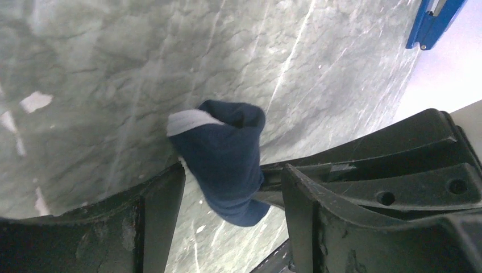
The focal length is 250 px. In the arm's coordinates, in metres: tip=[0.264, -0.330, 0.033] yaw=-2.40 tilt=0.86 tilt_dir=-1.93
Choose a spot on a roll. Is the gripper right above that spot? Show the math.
Roll: pixel (224, 154)
Going straight down, the gripper lands at: (206, 152)
Error right in the picture ≈ -0.010 m (as if seen from straight overhead; perspective puts the point's pixel right of the landing spot)
Error up in the picture ≈ 0.017 m
Picture right, in the arm's axes = (cos(yaw), sin(yaw)) = (cos(-2.40), sin(-2.40)) = (-0.737, -0.675)
Picture up, in the arm's axes = (-sin(yaw), cos(yaw)) = (0.675, -0.737)
Move = error right · picture right + error up · picture up = -0.010 · (-0.737, -0.675) + 0.017 · (0.675, -0.737) = (0.019, -0.006) m
Goal = tip + move = (0.264, -0.330) + (0.019, -0.006) = (0.283, -0.336) m
Length of the move = √(0.019² + (-0.006)²) = 0.01992 m
Lined up (within 0.02 m)? 0.01992 < 0.02, so yes
